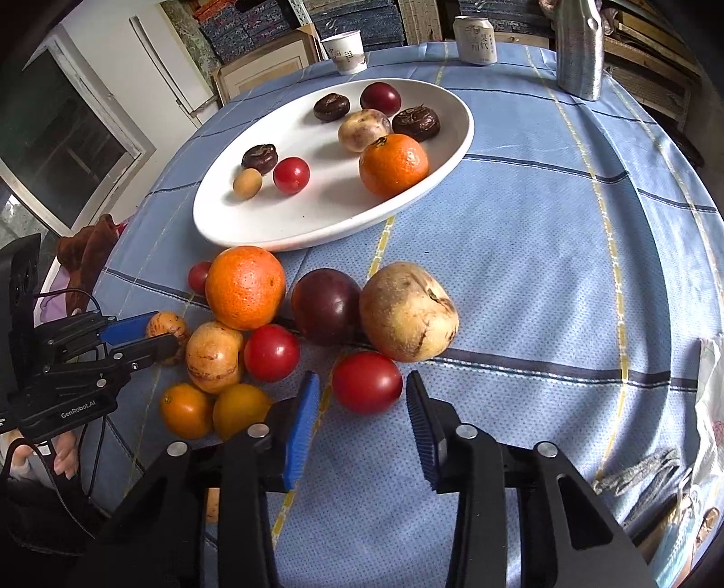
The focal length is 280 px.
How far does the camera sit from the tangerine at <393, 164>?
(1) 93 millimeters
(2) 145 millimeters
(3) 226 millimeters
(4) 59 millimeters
(2)
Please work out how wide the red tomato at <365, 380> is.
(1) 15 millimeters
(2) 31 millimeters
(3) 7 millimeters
(2)
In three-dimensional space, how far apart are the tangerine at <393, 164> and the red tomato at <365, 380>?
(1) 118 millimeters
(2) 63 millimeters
(1)
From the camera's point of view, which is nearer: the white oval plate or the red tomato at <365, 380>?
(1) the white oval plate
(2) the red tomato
(2)
